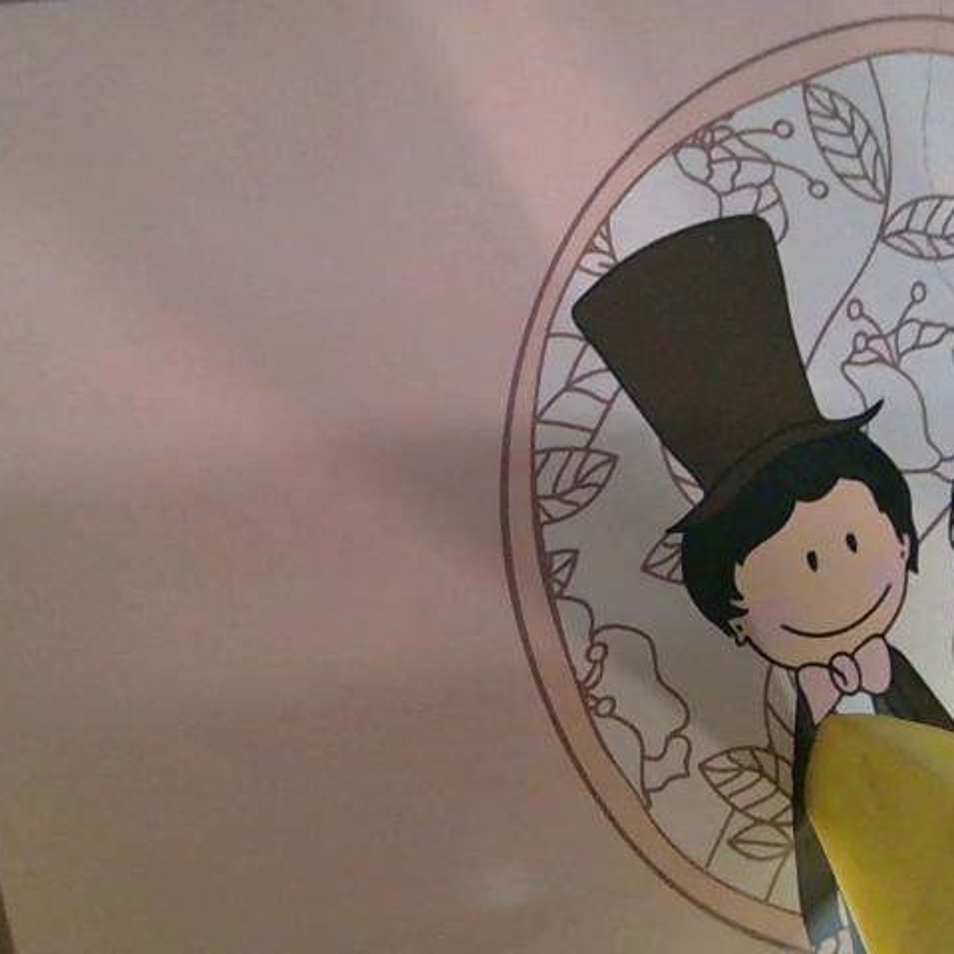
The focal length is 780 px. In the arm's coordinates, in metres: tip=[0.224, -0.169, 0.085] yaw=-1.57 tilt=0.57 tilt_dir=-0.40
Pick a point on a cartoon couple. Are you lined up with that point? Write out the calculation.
Cartoon couple: pixel (801, 535)
Going straight down, the gripper lands at: (423, 761)
Offset right in the image ≈ 0.052 m
Offset up in the image ≈ 0.027 m
Image right, in the arm's axes = (cos(yaw), sin(yaw)) = (cos(-1.57), sin(-1.57)) = (0.001, -1.000)
Image up, in the arm's axes = (-sin(yaw), cos(yaw)) = (1.000, 0.001)
Move = offset right × image right + offset up × image up = 0.052 × (0.001, -1.000) + 0.027 × (1.000, 0.001) = (0.027, -0.052) m
Goal = tip + move = (0.224, -0.169) + (0.027, -0.052) = (0.251, -0.221) m
Distance to move = √(0.027² + (-0.052)²) = 0.059 m
Lined up (within 0.02 m)? 0.059 ≥ 0.02, so no
